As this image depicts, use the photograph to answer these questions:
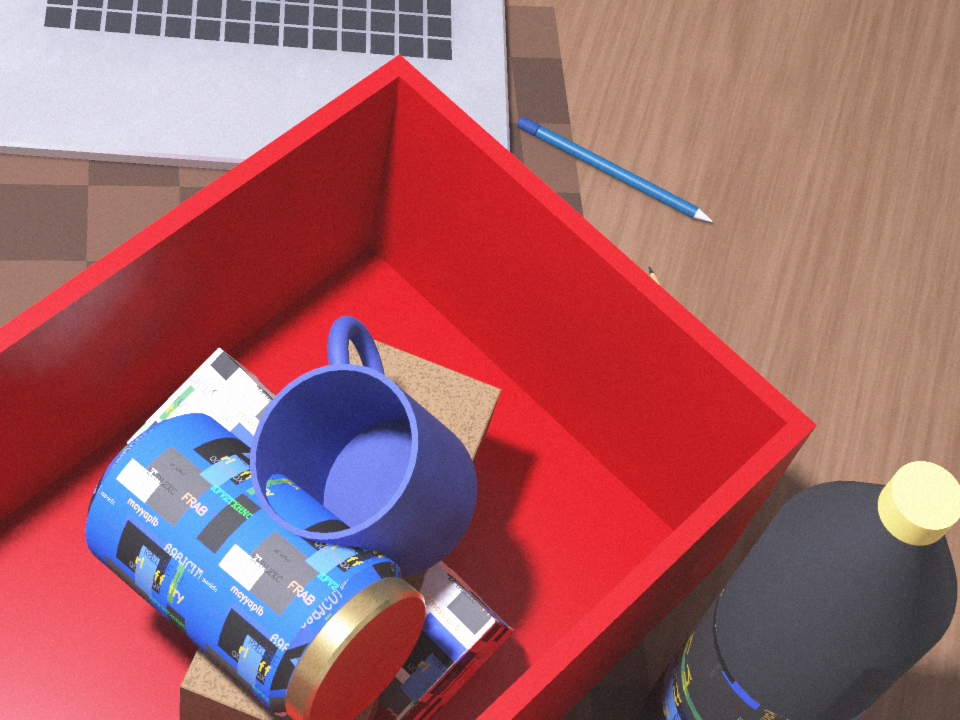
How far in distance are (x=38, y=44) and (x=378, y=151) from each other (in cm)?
26.5

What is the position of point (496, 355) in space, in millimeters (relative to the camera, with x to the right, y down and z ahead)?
(10, -3, 1051)

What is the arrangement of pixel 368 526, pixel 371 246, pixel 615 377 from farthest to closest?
pixel 371 246
pixel 615 377
pixel 368 526

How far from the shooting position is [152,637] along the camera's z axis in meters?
0.94

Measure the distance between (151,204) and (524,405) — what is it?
0.26 m

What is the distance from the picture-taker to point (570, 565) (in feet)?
3.28

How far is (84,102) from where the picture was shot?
1.10m

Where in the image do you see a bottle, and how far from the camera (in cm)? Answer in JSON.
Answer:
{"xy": [823, 606], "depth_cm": 73.8}

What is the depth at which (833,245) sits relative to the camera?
3.765 feet

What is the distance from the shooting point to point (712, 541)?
89.4 centimetres

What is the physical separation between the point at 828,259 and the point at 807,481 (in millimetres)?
165

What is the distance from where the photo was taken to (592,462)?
3.398 ft

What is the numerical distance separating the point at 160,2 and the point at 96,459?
0.33m

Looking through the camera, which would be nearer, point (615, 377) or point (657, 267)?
point (615, 377)

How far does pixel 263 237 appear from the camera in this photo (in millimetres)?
959

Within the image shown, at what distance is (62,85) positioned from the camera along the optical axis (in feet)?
3.61

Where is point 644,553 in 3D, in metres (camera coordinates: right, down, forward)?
(0.095, 0.112, 1.012)

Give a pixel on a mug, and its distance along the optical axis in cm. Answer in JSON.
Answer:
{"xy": [367, 457], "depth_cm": 88.3}

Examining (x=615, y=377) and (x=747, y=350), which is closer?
(x=615, y=377)
